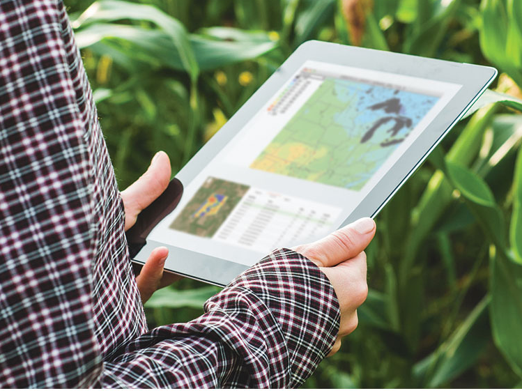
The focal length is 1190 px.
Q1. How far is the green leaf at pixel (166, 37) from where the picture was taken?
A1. 1088 mm

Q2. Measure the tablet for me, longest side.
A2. 277 mm

